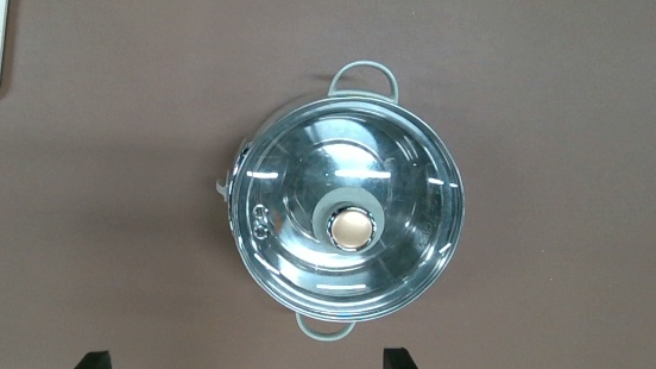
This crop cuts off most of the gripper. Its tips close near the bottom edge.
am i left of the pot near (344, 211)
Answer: Yes.
